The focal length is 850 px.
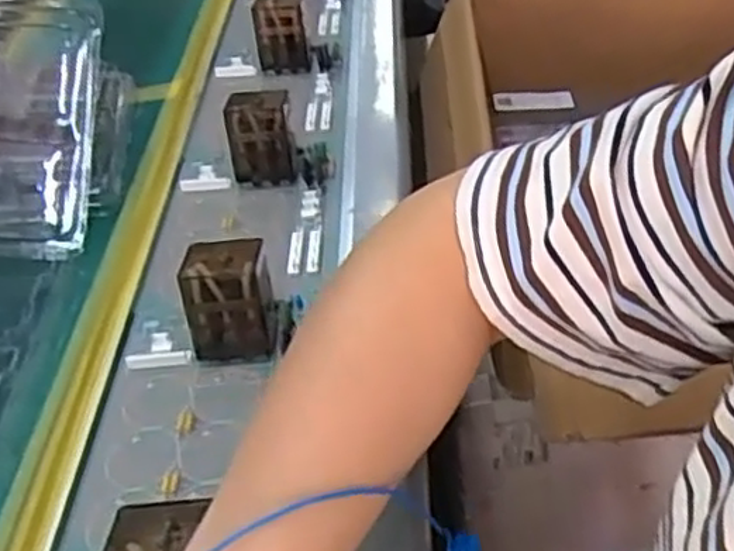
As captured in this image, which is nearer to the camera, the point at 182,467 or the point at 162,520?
the point at 162,520

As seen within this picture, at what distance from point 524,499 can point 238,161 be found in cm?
49.6

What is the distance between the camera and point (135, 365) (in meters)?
0.514

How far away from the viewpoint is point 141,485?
0.457 m

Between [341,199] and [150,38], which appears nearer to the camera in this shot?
[341,199]

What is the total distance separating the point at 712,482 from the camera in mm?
294

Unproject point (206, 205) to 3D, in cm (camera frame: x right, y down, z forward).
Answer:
(-11.1, -5.3, 61.6)

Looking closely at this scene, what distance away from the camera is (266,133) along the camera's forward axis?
606 millimetres

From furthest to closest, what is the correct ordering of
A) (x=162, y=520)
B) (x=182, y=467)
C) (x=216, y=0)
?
(x=216, y=0)
(x=182, y=467)
(x=162, y=520)

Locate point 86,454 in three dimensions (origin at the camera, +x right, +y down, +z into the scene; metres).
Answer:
(-0.142, 0.089, 0.477)

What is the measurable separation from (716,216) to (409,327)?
0.133 metres

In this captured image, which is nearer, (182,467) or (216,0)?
(182,467)

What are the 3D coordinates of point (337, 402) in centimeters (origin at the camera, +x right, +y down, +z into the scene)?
(-1.0, 4.7, 33.9)

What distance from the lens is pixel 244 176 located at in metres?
0.631

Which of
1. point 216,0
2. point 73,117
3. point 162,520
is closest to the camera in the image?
point 162,520

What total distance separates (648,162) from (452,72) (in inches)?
22.74

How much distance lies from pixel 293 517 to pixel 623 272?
0.145 m

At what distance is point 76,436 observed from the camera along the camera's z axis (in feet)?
1.564

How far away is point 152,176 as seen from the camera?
2.051 feet

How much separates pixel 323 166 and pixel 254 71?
167mm

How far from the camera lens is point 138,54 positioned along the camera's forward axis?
97.0 cm

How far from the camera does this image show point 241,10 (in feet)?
2.696

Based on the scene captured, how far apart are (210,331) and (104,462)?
8.3cm
